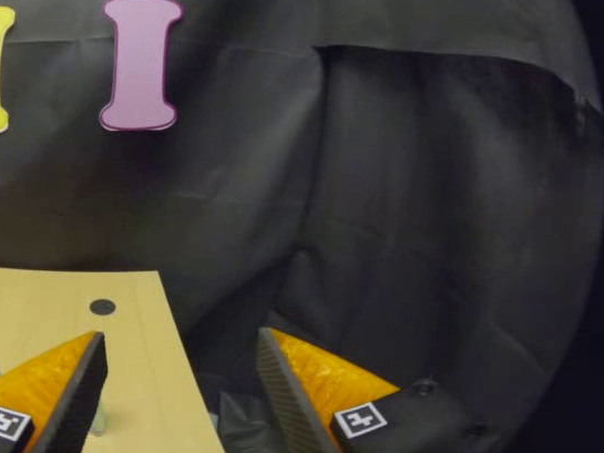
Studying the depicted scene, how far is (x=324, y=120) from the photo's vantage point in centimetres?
93.2

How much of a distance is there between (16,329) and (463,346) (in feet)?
3.169

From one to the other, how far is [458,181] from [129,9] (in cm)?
77.2

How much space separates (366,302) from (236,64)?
0.737 metres

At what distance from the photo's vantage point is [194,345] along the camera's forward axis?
1047 mm

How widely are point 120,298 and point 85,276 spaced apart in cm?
12.2

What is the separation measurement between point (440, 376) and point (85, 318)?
34.03 inches

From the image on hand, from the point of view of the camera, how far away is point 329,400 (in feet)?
0.340

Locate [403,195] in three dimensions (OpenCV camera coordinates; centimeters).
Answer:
(24.6, -7.8, 84.0)

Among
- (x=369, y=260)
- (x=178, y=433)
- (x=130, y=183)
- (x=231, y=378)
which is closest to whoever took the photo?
(x=178, y=433)

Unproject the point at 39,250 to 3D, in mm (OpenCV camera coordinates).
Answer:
(-573, 71, 655)

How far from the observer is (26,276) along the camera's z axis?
2.118 feet

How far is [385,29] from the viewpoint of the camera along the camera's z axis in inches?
28.07

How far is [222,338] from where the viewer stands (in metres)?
1.089

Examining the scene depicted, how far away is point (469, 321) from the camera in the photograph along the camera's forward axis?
761mm

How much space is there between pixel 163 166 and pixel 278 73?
14.72 inches

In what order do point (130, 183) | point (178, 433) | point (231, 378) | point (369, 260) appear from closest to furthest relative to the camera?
1. point (178, 433)
2. point (130, 183)
3. point (369, 260)
4. point (231, 378)

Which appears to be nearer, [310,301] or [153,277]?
[153,277]

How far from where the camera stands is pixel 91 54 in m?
0.525

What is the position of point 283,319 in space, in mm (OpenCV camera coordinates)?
(-45, 334, 1140)

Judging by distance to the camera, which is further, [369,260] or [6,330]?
[369,260]

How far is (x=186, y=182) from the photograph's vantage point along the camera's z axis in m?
0.777

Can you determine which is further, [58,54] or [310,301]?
[310,301]
